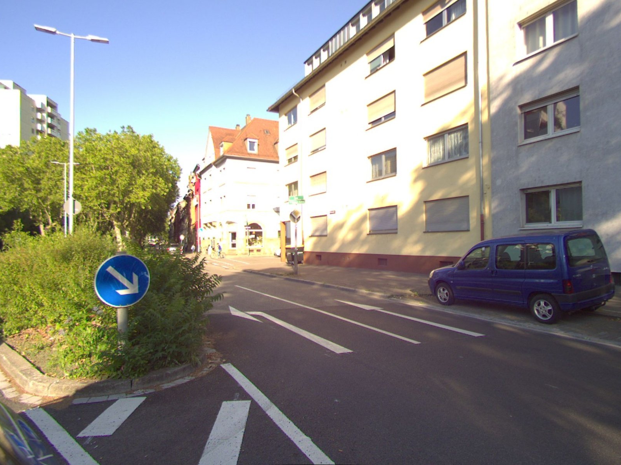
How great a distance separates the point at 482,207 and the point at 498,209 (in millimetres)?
649

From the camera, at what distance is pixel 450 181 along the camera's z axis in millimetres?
15521

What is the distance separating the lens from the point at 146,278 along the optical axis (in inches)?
184

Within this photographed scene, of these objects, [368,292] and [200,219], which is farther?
[200,219]

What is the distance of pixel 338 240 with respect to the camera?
23297 mm

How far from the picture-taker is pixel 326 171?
24525mm

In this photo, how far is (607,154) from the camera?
10.4m

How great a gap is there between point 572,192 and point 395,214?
799 cm

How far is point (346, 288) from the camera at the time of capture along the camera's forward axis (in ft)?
44.1

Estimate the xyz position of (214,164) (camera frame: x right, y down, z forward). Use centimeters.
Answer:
(-1204, -838, 4891)

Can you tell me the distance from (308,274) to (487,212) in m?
9.51

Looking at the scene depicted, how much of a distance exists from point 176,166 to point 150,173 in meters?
27.1

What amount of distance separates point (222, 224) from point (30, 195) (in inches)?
873

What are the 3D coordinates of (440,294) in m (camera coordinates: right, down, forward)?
(3.43, 1.59, 10.10)

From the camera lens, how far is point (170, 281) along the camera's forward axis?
216 inches

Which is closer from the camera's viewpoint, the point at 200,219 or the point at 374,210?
the point at 374,210

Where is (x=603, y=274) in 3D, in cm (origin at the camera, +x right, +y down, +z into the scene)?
(574, 80, 744)

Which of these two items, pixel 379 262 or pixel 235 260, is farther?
pixel 235 260

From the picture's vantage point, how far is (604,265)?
755cm

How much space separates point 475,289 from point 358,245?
12.5 m

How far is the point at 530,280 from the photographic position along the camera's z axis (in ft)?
25.5

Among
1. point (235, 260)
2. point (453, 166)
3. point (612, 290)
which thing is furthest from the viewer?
point (235, 260)

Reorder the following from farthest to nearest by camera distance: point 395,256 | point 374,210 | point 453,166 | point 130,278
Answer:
point 374,210
point 395,256
point 453,166
point 130,278
